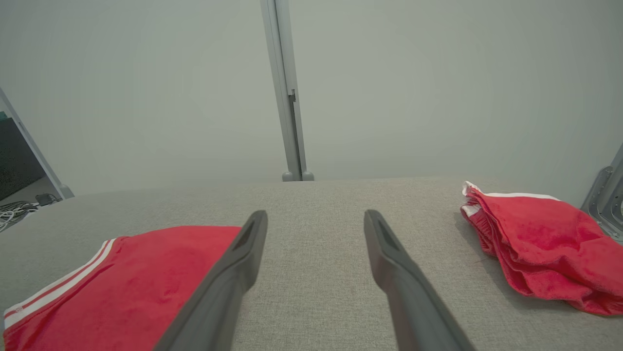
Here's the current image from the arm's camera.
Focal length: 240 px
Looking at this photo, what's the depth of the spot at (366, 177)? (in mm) 828 mm.
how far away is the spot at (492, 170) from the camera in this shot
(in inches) 29.1 in.
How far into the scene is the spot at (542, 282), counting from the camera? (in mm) 214 mm.
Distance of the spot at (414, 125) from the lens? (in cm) 71.7 cm.
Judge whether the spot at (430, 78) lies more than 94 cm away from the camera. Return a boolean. False
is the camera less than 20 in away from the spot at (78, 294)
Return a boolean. True
